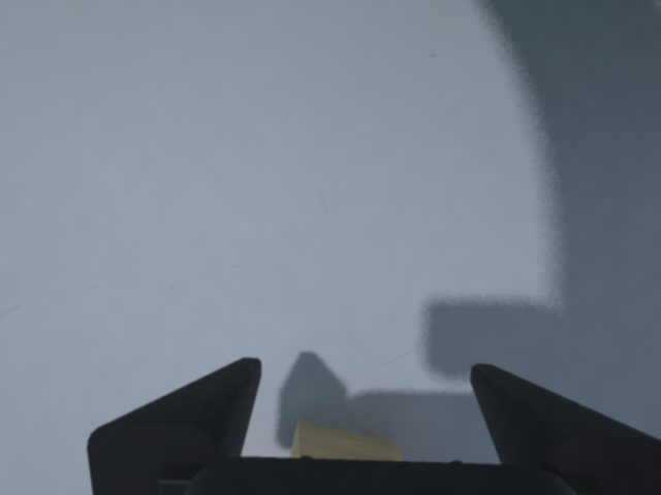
[request] I'd like the distance from the camera to the spot at 565,20.
[reply] about 25.7 cm
[request] depth of the spot at 458,130
[reply] about 25.0 cm
[request] What's the range from the camera to the spot at 22,384?
[reply] about 23.0 cm
[request] Please tell me the depth of the spot at 455,119 as seen from the camera.
[reply] about 25.1 cm
[request] If I'm looking through this camera, how far away is the spot at 329,22?
[reply] about 24.6 cm
[request] What's the distance from my viewpoint to the spot at 168,250?
[reply] about 23.7 cm
[request] the depth at the spot at 492,232?
[reply] about 25.1 cm
